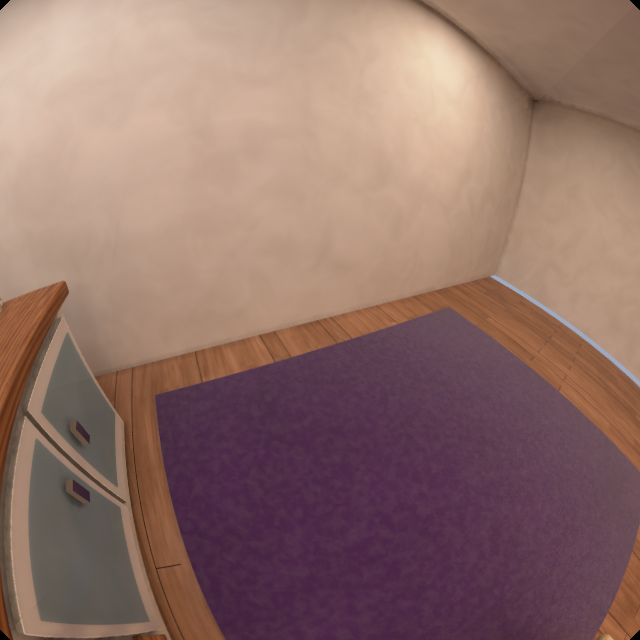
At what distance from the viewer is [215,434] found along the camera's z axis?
129.8 centimetres

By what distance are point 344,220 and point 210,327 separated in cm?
125.1

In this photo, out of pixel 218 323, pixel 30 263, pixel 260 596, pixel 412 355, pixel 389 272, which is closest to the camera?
pixel 260 596

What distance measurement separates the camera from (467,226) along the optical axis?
268.0 cm

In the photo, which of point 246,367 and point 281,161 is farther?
point 246,367

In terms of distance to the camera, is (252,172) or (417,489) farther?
(252,172)

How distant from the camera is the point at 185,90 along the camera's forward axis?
92.3 centimetres

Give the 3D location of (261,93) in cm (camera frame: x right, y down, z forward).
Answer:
(-33.4, -129.2, 112.4)

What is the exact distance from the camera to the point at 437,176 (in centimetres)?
207.0

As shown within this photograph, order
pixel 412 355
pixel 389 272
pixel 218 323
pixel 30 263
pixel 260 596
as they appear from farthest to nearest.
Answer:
pixel 389 272 → pixel 412 355 → pixel 218 323 → pixel 30 263 → pixel 260 596

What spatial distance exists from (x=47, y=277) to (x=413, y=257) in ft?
9.780

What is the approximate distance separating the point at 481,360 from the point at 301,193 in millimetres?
1906

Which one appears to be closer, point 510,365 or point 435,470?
point 435,470

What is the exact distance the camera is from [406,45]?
47.28 inches

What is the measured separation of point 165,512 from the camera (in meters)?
0.892

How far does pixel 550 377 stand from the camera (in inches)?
70.87

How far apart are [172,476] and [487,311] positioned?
3.263 metres

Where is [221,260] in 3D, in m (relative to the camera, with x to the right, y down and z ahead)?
(-0.627, -0.379, 1.605)

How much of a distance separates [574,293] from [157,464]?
15.704ft

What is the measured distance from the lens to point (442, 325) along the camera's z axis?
2344 mm

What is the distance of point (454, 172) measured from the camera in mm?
2138

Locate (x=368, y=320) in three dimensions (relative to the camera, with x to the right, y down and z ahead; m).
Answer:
(0.430, 0.004, 2.355)

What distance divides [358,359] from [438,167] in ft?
6.120
